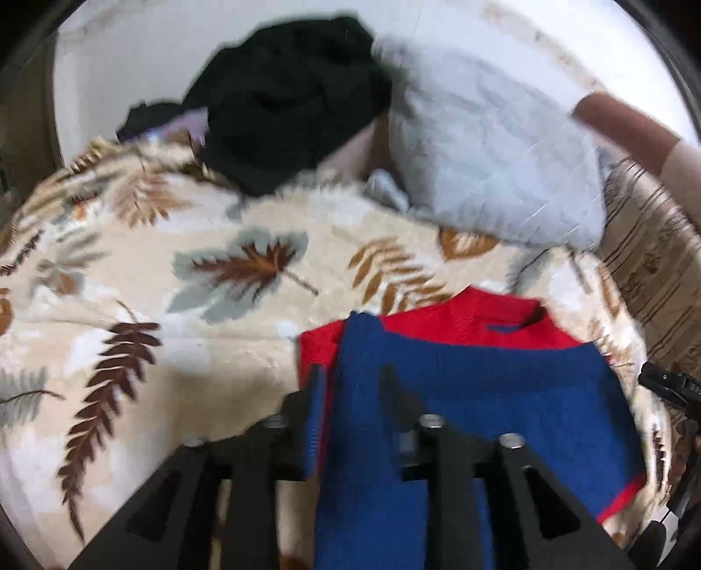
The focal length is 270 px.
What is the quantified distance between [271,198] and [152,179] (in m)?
0.21

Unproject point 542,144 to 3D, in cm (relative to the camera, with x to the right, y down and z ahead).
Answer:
(38.2, -30.9, 36.1)

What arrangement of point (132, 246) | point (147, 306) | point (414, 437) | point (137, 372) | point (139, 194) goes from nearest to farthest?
point (414, 437) → point (137, 372) → point (147, 306) → point (132, 246) → point (139, 194)

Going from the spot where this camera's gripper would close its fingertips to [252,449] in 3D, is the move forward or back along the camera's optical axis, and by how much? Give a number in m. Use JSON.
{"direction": "back", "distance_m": 0.064}

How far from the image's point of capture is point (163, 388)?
0.528ft

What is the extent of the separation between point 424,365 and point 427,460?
0.14 m

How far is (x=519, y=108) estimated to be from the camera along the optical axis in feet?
1.11

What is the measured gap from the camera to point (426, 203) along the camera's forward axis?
34.8 centimetres

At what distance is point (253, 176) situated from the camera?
352 mm

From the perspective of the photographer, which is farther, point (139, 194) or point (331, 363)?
point (139, 194)

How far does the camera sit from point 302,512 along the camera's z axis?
13.3 cm

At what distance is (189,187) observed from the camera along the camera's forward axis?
1.118 feet

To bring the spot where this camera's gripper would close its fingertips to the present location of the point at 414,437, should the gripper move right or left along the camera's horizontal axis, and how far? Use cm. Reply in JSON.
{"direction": "right", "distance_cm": 2.1}

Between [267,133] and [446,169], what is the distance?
0.28 metres

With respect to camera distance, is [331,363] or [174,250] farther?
[174,250]

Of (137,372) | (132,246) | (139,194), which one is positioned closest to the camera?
(137,372)

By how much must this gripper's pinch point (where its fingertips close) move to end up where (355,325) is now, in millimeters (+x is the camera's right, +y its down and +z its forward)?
(5, -16, 77)

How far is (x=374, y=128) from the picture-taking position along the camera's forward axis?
0.41 m

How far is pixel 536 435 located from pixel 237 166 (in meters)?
0.49

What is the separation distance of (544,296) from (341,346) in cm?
34.6

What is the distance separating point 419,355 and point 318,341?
0.08 meters

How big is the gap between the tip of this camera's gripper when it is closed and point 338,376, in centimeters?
5.1

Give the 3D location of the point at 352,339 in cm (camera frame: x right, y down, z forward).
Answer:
(0.3, 2.9, 19.9)

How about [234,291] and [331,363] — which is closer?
[331,363]

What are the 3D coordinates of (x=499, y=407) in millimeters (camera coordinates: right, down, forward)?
(123, 87, 182)

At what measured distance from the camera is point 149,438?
0.13 m

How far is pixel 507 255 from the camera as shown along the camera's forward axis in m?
0.38
